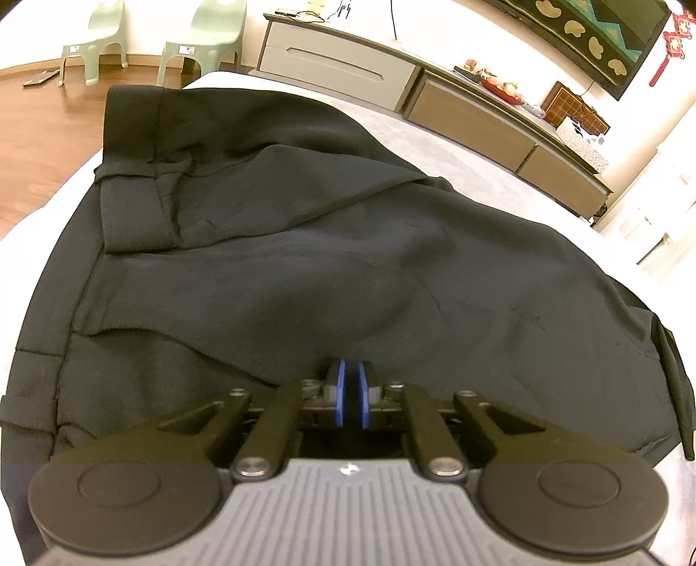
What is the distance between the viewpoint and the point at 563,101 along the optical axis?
4.006 feet

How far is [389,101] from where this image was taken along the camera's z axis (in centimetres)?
116.8

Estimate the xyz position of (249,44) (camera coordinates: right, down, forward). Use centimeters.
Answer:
(-50.6, -129.9, 124.0)

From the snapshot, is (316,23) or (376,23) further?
(376,23)

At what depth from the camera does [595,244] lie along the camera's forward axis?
433 mm

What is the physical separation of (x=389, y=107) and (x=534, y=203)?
1028 mm

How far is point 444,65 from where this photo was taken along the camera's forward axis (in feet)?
3.53

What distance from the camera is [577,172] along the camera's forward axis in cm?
121.2

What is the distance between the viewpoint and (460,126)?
1.18 m

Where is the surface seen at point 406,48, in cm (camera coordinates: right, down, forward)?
(23.8, -103.9, 105.7)

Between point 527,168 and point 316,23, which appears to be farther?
point 527,168

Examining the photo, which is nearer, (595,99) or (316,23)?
(316,23)

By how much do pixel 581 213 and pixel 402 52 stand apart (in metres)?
1.20

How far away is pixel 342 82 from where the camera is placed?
1128mm

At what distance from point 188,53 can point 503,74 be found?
150.4 centimetres

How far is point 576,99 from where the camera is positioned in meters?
1.19

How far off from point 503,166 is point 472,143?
0.19m
